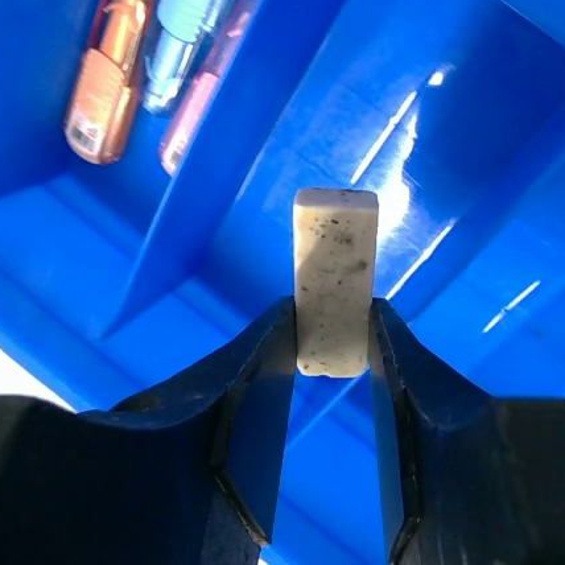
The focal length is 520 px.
The greyish-white eraser stub at pixel 335,221 is approximately 2 cm in width.
The picture puts the blue tray at pixel 359,93 at a depth of 19 cm.
